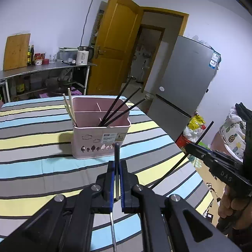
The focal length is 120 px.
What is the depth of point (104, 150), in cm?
33.4
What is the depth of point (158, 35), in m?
2.30
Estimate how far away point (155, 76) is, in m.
2.74
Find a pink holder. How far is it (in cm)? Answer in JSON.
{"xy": [98, 135], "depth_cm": 28.4}
